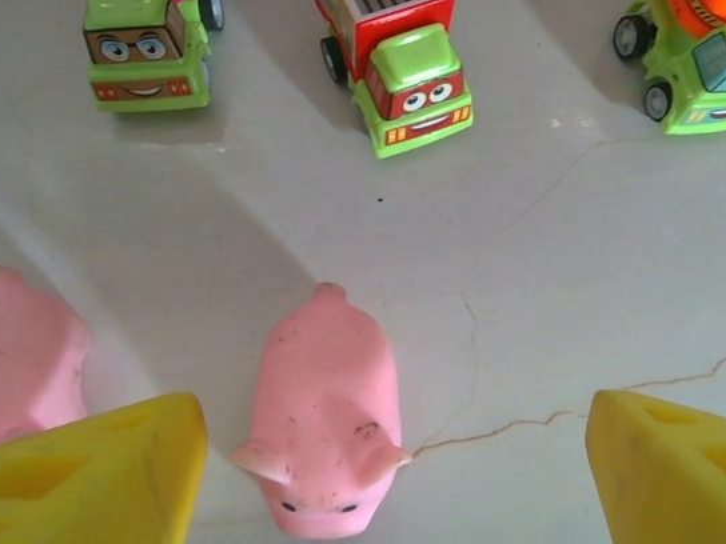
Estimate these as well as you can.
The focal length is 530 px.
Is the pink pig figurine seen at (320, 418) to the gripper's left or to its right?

Hmm, left.

